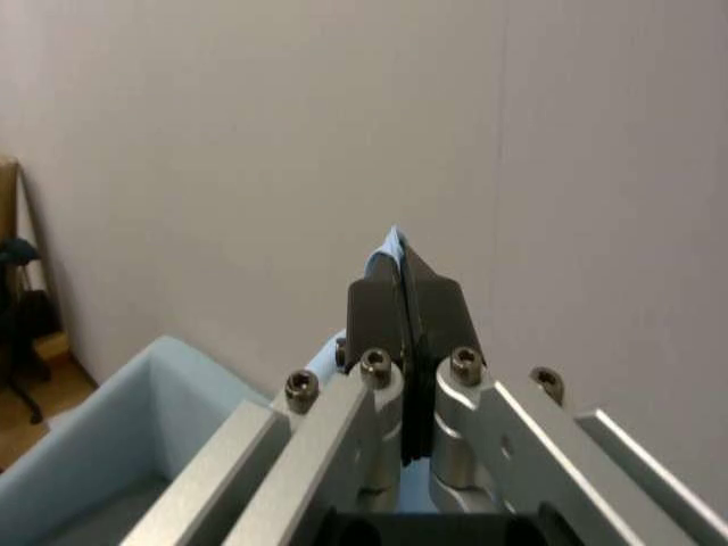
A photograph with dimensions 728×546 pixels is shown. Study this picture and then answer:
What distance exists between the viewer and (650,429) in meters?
0.410

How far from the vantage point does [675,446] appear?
0.397m

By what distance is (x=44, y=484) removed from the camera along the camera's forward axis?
1076 millimetres

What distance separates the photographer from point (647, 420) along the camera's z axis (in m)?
0.410

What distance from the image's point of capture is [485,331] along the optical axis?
0.527 metres

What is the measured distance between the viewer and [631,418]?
42.1 centimetres
